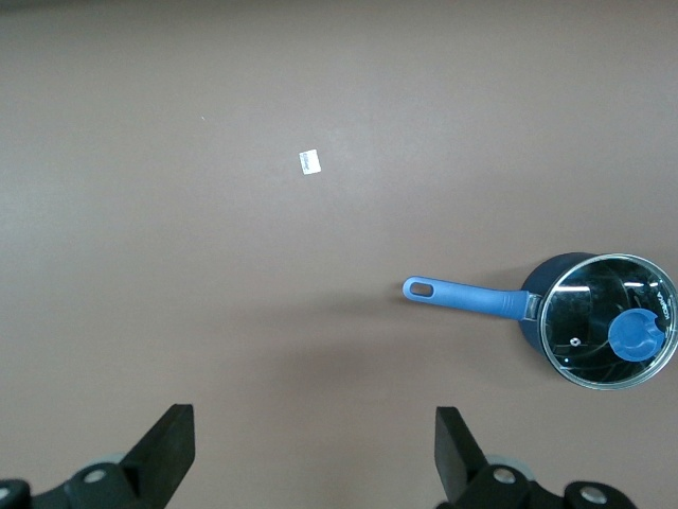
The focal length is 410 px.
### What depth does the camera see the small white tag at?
57.3 centimeters

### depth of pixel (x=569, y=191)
56.9 centimeters

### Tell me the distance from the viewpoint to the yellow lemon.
no yellow lemon visible

